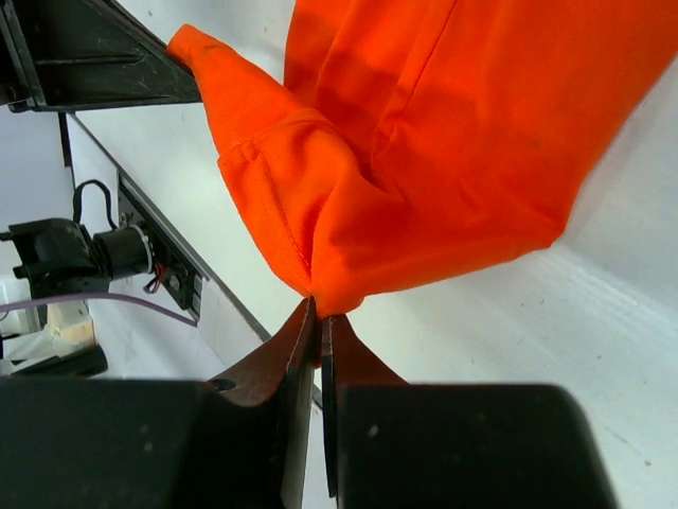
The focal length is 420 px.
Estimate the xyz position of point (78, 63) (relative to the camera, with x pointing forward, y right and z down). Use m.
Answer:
(0.215, -0.136, -0.104)

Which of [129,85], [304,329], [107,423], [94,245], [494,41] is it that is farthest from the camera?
[94,245]

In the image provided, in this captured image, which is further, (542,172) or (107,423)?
(542,172)

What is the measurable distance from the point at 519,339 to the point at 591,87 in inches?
4.90

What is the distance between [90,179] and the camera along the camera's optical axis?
654 millimetres

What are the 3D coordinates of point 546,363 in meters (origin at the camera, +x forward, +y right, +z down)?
(0.212, 0.106, 0.053)

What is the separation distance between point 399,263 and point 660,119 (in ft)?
0.37

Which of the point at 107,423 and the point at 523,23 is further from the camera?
the point at 523,23

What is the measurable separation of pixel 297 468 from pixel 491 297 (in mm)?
179

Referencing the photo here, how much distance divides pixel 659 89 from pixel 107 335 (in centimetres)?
97.1

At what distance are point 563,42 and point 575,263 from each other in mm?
94

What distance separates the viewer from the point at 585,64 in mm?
160

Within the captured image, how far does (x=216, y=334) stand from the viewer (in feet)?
1.57

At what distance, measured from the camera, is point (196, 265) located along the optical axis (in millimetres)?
472

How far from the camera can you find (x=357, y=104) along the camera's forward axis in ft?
0.80

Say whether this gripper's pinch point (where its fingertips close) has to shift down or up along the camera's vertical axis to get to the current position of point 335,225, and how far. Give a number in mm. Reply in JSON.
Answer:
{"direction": "up", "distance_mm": 29}

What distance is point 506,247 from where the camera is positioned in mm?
194

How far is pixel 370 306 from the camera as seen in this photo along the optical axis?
29.2 cm

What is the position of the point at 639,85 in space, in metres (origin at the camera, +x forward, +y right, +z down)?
(0.156, 0.114, -0.067)

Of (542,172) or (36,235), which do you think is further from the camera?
(36,235)

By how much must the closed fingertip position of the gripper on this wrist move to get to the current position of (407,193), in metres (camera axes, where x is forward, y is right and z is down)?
(0.073, 0.043, -0.053)

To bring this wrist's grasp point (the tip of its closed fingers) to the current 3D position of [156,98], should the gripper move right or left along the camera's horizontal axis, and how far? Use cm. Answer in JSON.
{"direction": "left", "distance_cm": 9.6}

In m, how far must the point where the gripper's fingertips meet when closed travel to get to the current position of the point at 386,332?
0.15

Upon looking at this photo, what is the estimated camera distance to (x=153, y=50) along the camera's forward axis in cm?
21.9

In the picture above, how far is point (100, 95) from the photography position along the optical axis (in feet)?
0.74

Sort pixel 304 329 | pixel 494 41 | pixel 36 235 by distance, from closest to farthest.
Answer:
pixel 304 329
pixel 494 41
pixel 36 235

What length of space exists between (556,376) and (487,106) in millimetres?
139
